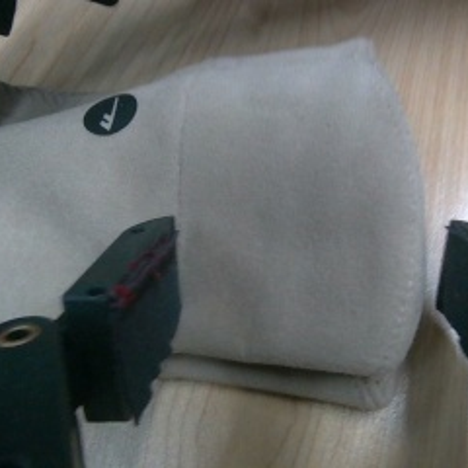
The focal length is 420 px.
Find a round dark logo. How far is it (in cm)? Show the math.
Position in the image: (112, 112)
Edge pixels: (86, 128), (135, 104)
Span in pixels = √((135 - 86)² + (128 - 104)²) = 55 px
Actual span ≈ 1.5 cm
Depth = focal length · actual span / span in pixels = 420 · 1.5 / 55 = 11.5 cm
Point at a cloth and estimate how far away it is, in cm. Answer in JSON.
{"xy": [260, 151], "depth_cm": 10.5}
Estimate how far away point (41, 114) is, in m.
0.152
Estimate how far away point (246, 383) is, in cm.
10.8
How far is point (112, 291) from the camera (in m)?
0.064
